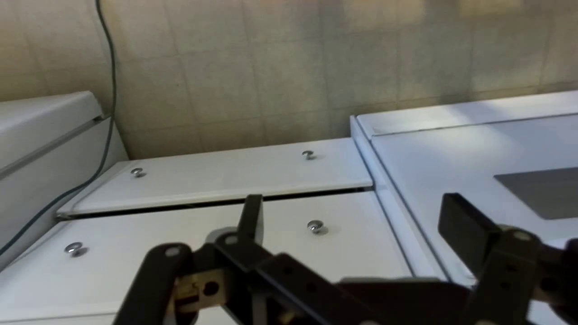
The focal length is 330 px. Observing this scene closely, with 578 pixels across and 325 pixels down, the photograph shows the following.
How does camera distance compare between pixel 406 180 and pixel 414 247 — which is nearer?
pixel 414 247

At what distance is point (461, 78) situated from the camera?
41.14 inches

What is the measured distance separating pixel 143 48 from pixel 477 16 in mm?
996

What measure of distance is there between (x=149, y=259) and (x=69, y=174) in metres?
0.884

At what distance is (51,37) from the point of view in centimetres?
99.0

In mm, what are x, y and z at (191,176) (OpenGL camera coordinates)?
(-263, -32, -876)

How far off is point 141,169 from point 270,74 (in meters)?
0.479

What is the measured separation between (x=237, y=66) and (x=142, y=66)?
0.294m

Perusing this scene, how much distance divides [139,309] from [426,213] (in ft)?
1.705

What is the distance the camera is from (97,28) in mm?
981

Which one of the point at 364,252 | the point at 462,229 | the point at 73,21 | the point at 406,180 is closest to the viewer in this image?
the point at 462,229

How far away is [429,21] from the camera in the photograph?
0.978 meters

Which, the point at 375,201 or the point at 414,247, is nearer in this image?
the point at 414,247

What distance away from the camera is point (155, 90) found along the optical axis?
1.063m

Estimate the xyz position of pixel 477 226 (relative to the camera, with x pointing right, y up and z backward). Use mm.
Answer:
(72, -24, -129)

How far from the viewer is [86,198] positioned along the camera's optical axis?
0.826 meters

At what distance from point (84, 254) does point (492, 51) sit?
119.8 centimetres

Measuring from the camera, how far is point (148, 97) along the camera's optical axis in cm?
107.1

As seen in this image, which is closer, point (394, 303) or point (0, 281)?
point (394, 303)

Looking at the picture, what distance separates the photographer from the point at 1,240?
0.636 meters

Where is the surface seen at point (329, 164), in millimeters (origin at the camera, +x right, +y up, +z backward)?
(98, -1, -844)

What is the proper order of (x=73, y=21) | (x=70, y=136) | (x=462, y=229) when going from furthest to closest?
1. (x=73, y=21)
2. (x=70, y=136)
3. (x=462, y=229)

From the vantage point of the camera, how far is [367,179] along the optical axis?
75.5 centimetres
